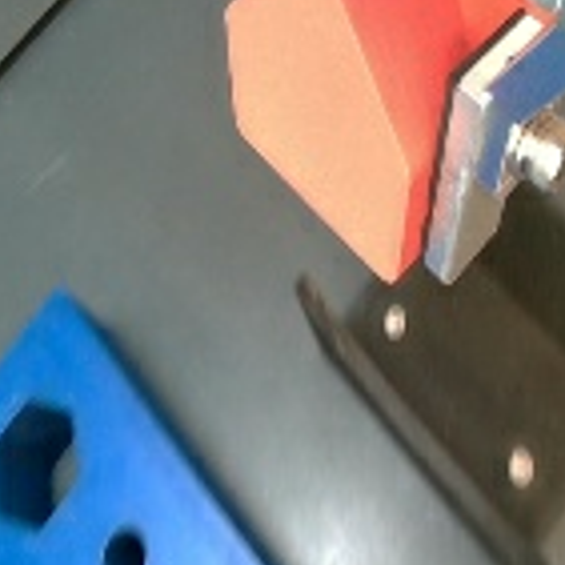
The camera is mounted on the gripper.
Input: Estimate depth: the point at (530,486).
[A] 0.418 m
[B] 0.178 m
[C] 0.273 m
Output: C
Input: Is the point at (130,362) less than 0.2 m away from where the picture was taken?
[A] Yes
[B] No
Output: B
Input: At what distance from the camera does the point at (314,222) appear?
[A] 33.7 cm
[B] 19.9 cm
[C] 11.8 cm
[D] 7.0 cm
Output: A
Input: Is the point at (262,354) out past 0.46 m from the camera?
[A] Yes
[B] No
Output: B
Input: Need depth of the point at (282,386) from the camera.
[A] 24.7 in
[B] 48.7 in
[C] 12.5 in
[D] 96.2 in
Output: C
